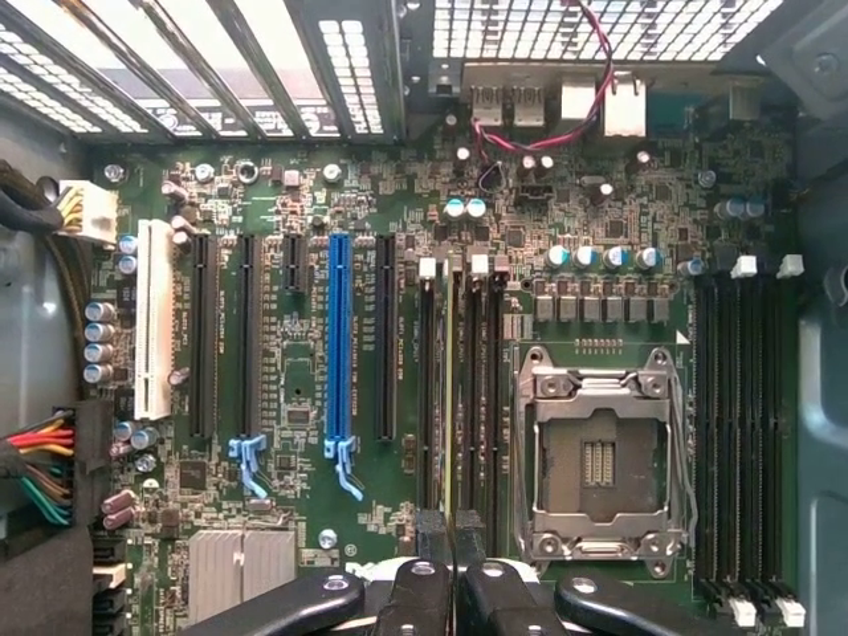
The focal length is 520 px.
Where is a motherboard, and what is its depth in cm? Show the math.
Pixel: (346, 338)
Edges: (92, 388), (791, 360)
Size in the image = √((791 - 92)² + (388 - 360)²) = 700 px
True size ≈ 31.8 cm
Distance from the camera = focal length × true size / size in the image = 520 × 31.8 / 700 = 23.6 cm
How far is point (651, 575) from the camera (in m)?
0.233
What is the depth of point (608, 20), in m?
0.175
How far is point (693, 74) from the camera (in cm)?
20.9
